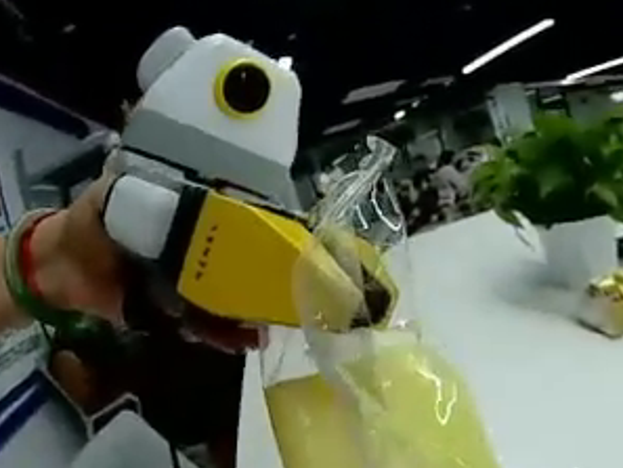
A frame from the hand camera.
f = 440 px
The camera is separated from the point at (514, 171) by 71.4cm.
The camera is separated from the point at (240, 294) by 9.8cm.
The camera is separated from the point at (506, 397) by 45.5cm.
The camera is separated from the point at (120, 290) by 20.6cm.
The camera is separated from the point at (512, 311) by 70.7cm.
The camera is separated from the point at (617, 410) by 34.1cm.
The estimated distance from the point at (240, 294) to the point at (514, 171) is 72.7cm.
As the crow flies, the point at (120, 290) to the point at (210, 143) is 8.4cm.
